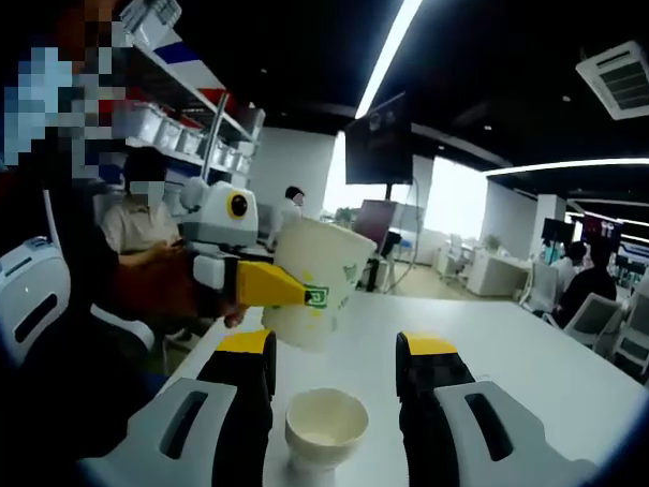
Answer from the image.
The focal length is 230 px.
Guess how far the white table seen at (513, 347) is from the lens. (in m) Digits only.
0.45
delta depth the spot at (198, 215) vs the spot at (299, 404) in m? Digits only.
0.03
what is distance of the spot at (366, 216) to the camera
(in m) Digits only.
1.12
